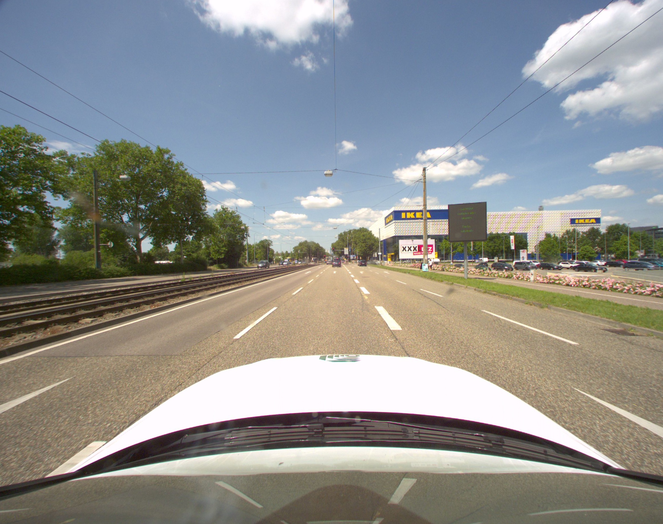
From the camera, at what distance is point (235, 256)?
61.9 m

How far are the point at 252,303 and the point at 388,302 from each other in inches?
192

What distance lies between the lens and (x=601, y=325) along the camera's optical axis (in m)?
5.90

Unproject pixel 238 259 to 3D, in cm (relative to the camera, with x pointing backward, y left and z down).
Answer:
(-6905, 2707, -22)

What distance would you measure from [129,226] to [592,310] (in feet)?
135

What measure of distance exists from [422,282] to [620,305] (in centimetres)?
1033

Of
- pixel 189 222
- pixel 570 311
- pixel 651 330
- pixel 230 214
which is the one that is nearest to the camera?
pixel 651 330

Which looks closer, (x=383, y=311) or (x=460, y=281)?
(x=383, y=311)

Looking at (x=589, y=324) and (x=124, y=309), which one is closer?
(x=589, y=324)

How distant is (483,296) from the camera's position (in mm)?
10501

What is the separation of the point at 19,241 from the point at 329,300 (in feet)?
87.2

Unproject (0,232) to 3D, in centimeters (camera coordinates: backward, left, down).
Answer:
(-1794, 2425, -201)

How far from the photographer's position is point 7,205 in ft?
61.4

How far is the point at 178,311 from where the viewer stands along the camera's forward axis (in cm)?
772

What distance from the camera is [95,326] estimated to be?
5.70 meters

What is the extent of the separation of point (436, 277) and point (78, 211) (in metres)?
41.7

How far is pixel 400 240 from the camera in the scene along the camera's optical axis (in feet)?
184

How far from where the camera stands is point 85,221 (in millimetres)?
33201

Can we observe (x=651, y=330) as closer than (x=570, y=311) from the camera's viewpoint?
Yes

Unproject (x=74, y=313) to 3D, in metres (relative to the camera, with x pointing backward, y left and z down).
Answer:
(-7.83, 8.25, 1.64)

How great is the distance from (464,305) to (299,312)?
18.0ft

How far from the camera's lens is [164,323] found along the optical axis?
6245 mm

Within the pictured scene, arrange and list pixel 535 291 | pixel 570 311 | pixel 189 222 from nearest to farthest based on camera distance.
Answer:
pixel 570 311, pixel 535 291, pixel 189 222
